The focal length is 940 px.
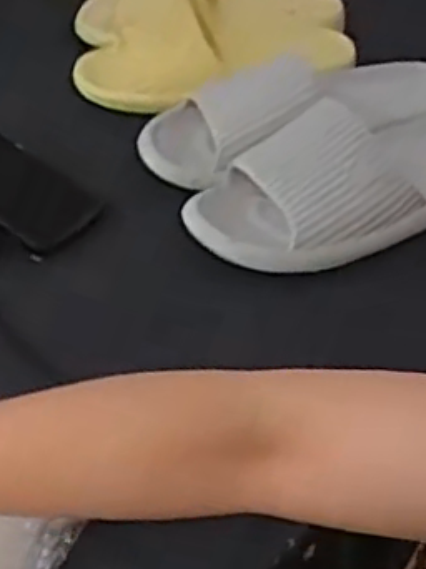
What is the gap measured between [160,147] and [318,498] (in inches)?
17.71

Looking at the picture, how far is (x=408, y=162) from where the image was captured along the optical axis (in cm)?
76.8

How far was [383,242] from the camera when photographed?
2.351ft

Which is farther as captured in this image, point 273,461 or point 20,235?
point 20,235

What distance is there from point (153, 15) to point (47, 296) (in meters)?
0.366

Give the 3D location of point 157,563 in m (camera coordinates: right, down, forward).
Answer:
(-0.030, 0.152, 0.498)

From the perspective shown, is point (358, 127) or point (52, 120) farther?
point (52, 120)

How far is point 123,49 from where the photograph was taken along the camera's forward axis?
3.118ft

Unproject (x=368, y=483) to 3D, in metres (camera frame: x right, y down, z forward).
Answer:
(0.066, 0.084, 0.395)

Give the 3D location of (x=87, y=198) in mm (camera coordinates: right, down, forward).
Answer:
(-98, -66, 741)

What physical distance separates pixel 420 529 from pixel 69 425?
160 mm

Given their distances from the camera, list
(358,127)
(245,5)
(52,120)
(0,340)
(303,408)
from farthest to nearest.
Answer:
(245,5) → (52,120) → (358,127) → (0,340) → (303,408)

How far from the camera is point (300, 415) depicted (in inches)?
15.75

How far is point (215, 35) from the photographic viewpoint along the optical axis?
94.8 cm

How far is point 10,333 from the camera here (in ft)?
2.166

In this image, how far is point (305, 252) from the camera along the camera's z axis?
0.690 meters

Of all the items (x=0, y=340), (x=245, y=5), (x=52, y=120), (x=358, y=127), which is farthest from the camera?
(x=245, y=5)

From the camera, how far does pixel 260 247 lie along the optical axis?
69.2cm

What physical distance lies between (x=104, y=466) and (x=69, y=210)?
0.351 m

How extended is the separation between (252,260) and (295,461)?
0.302 m

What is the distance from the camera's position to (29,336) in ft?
2.214

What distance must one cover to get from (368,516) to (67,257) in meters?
0.373

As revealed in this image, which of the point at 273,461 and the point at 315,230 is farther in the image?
the point at 315,230
